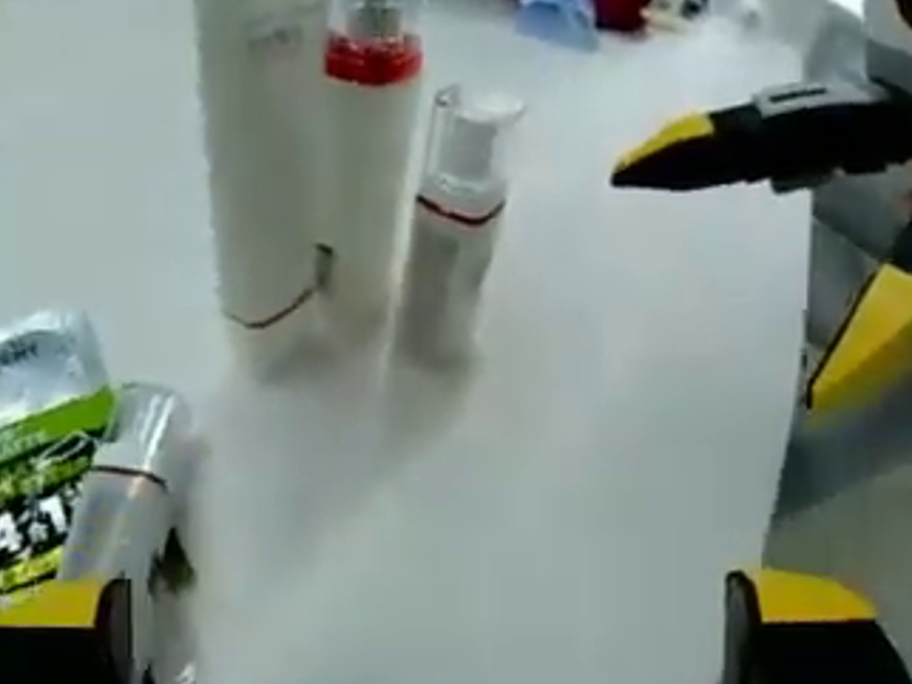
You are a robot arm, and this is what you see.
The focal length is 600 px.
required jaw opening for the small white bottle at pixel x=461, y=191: 1.2 inches
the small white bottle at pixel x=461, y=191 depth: 8.2 inches
